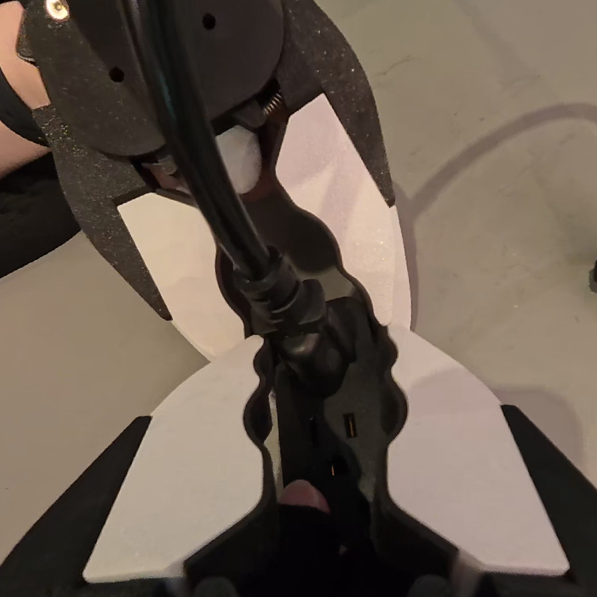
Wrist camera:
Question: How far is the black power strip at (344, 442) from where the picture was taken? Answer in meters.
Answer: approximately 0.133 m

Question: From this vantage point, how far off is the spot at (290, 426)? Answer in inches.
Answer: approximately 5.6 in

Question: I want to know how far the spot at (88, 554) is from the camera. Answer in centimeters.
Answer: approximately 6.2 cm

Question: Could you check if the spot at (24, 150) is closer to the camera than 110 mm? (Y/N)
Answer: N

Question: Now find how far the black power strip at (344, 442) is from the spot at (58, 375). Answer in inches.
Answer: approximately 6.4 in

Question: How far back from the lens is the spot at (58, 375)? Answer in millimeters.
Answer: approximately 222 mm

